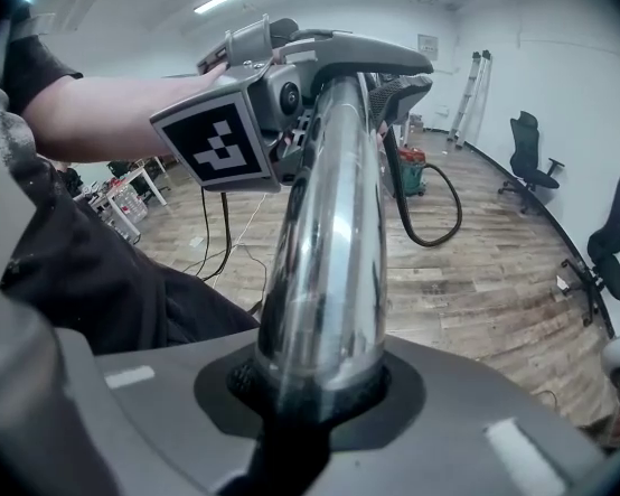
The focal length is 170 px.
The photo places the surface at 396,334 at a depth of 2.6 ft.
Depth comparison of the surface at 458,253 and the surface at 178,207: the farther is the surface at 178,207.
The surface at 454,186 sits 5.0 ft from the camera.
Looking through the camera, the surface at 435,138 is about 8.8 ft away.
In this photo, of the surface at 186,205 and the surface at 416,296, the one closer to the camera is the surface at 416,296.
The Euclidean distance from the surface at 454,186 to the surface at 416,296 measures 5.2 ft.
